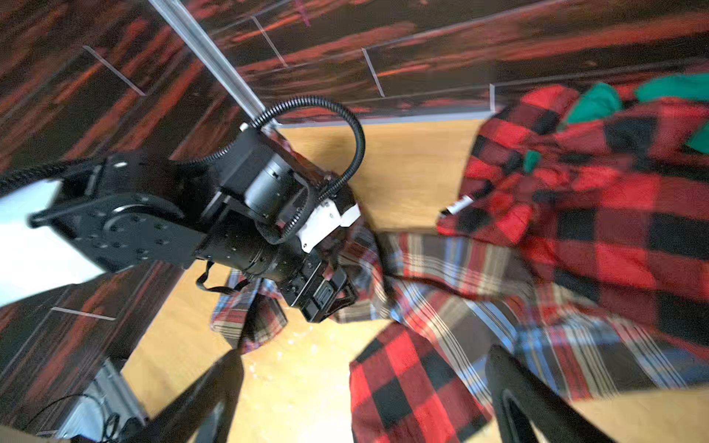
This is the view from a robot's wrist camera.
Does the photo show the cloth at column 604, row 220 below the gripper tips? No.
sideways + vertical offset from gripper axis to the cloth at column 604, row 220 You'd move 268mm right and 35mm down.
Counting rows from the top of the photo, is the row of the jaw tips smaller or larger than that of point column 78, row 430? The row number is smaller for the jaw tips.
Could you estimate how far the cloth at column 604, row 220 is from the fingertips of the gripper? 320mm from the fingertips.
